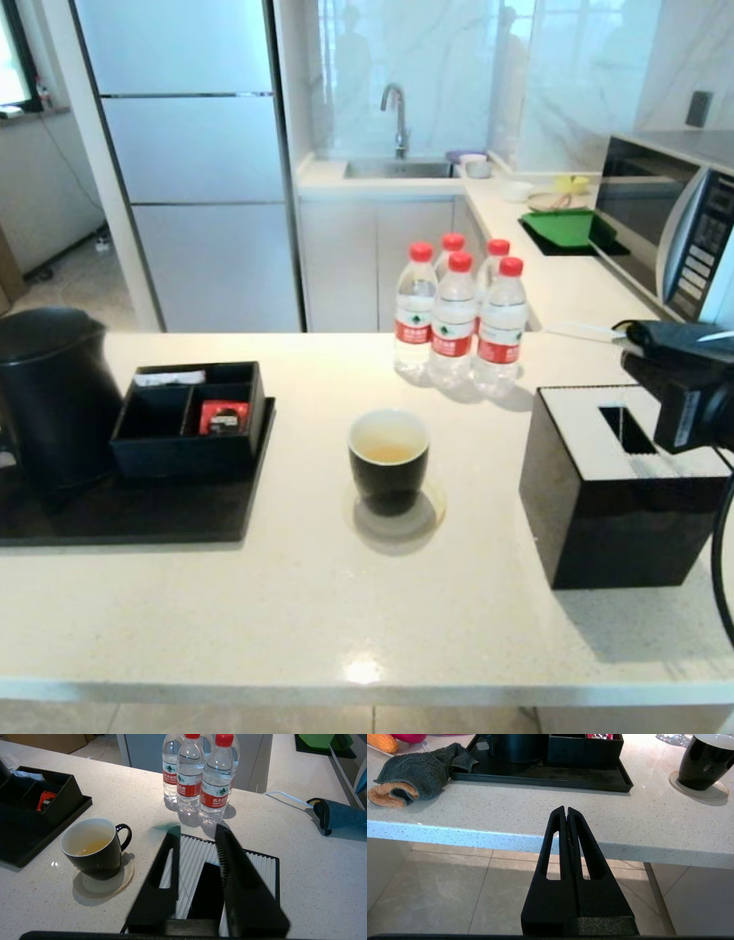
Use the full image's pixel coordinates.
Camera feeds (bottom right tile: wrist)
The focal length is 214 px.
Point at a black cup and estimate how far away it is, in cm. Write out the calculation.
Location: (707, 759)
Opposite edges: (695, 789), (723, 734)
Apparent span = sqrt((723 - 695)^2 + (789 - 734)^2) = 62 px
Real span: about 12.2 cm
Distance = focal length * real span / apparent span = 214 * 12.2 / 62 = 42.1 cm
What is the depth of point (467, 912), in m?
1.12
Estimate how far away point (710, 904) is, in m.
0.85
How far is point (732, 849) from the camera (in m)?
0.33
